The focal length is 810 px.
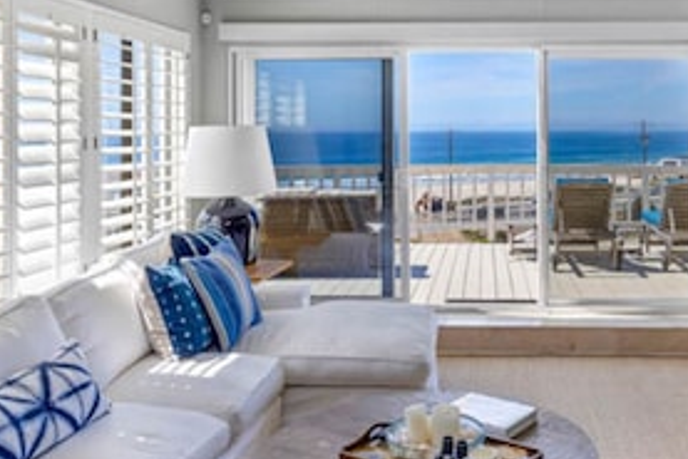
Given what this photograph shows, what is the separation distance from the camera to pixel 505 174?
19.5 feet

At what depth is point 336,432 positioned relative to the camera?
2.72 meters

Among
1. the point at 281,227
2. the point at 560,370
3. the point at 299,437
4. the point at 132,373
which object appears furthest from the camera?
the point at 281,227

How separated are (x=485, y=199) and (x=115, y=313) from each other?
10.7 feet

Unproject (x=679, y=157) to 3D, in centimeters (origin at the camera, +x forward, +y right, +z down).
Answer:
(519, 227, -47)

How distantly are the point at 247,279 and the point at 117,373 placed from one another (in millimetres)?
851

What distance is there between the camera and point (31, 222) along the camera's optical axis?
3539mm

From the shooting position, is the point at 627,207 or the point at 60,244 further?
the point at 627,207

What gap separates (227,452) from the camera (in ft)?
10.1

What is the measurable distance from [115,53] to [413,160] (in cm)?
215

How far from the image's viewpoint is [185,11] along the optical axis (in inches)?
208

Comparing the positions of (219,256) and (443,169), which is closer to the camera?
(219,256)

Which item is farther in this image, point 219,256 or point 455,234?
point 455,234

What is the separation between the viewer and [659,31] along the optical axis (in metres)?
4.94

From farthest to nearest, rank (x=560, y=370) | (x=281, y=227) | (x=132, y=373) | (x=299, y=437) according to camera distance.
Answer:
(x=281, y=227) → (x=560, y=370) → (x=132, y=373) → (x=299, y=437)

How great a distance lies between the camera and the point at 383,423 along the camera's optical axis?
275 centimetres

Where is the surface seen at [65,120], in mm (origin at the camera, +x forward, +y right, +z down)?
(3783, -1186, -494)

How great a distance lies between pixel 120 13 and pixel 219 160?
89 centimetres

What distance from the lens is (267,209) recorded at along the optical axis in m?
5.80

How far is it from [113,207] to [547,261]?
2761 millimetres

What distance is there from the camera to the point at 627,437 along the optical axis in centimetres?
369

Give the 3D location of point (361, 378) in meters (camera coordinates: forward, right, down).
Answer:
(3.61, 0.09, 0.63)

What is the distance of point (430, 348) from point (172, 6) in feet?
8.83
